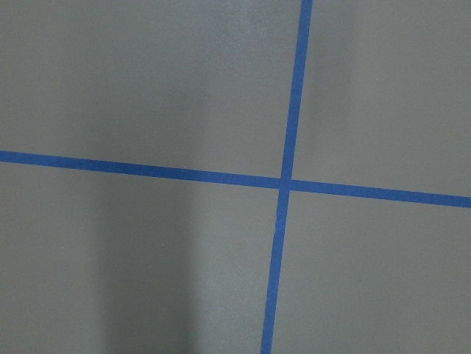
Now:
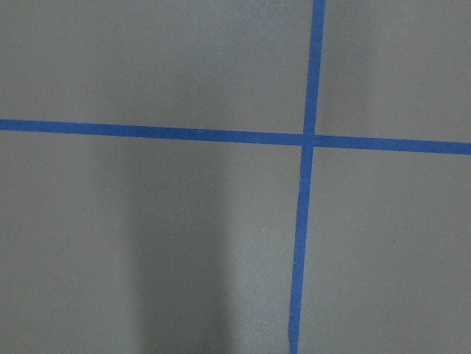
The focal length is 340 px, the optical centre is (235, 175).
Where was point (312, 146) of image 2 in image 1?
[288, 189]
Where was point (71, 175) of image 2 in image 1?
[50, 207]
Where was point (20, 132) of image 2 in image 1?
[0, 162]
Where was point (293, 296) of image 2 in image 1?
[265, 331]
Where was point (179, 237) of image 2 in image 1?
[156, 272]
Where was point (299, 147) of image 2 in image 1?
[277, 190]
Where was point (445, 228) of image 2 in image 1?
[407, 271]
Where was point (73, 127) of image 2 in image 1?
[55, 161]
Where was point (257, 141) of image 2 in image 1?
[237, 183]
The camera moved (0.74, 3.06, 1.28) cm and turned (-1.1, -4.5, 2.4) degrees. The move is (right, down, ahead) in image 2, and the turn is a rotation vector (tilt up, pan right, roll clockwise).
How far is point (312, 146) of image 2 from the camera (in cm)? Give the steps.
Match in image 1: (288, 189)
Lens distortion: small
Corrected for the turn = (288, 189) rotated by (1.1, 4.5, -2.4) degrees = (316, 180)
Parallax in y = 180 - 146 = 34 px
Pixels from centre = 180 - 175 = 5 px
Depth = (focal length * move down - pixels from centre * move ahead) / parallax = (340 * 3.06 - 5 * 1.28) / 34 = (1040.4 - 6.4) / 34 = 1034 / 34 = 30.4 cm
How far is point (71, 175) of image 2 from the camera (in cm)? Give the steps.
Match in image 1: (50, 207)
Lens distortion: small
Corrected for the turn = (50, 207) rotated by (1.1, 4.5, -2.4) degrees = (85, 206)
Parallax in y = 206 - 175 = 31 px
Pixels from centre = 206 - 175 = 31 px
Depth = (focal length * move down - pixels from centre * move ahead) / parallax = (340 * 3.06 - 31 * 1.28) / 31 = (1040.4 - 39.68) / 31 = 1000.72 / 31 = 32.3 cm
